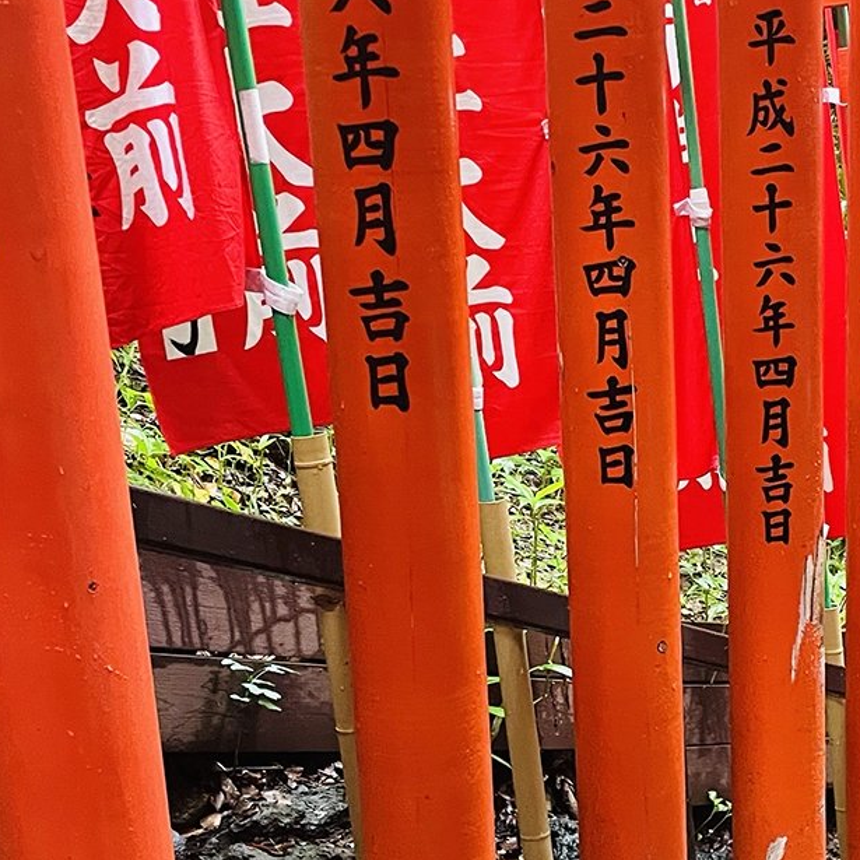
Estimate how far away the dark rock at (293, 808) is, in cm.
437.5
